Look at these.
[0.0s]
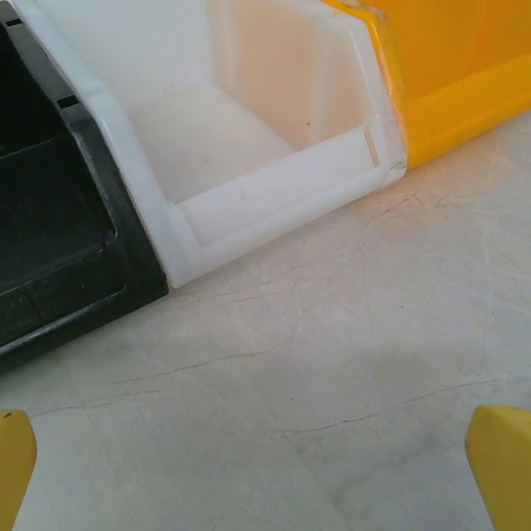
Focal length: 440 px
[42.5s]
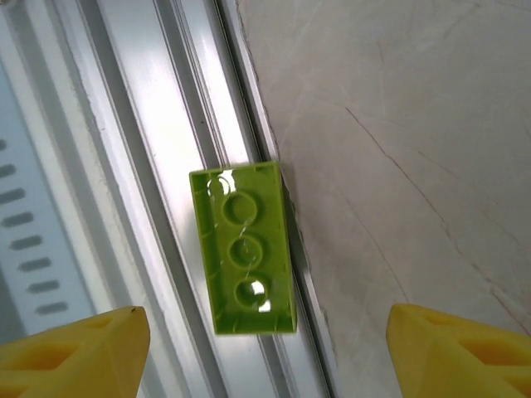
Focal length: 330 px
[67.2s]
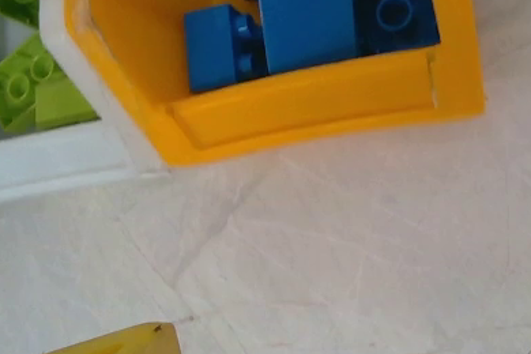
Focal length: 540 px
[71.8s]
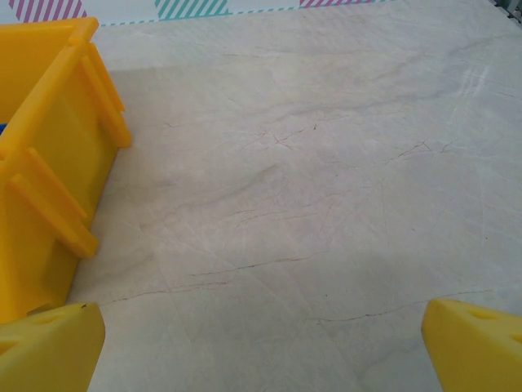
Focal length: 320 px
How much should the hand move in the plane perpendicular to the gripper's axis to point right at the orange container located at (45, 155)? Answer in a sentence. In the wrist camera view, aligning the jaws with the orange container located at (45, 155) takes a move of 9.9 centimeters left and 2.5 centimeters up.
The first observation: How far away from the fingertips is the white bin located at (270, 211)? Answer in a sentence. The Euclidean distance from the gripper fingertips to the white bin located at (270, 211) is 10.3 centimeters.
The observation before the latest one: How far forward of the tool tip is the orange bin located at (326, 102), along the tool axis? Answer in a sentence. Moving straight along its axis, the tool tip reaches the level of the orange bin located at (326, 102) after 9.9 centimeters.
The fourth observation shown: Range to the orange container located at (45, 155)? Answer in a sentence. The orange container located at (45, 155) appears at a camera distance of 14.5 centimeters.
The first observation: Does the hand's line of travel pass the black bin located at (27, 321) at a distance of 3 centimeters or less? no
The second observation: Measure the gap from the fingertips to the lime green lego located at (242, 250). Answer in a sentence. From the end effector fingertips to the lime green lego located at (242, 250) it is 3.5 centimeters.
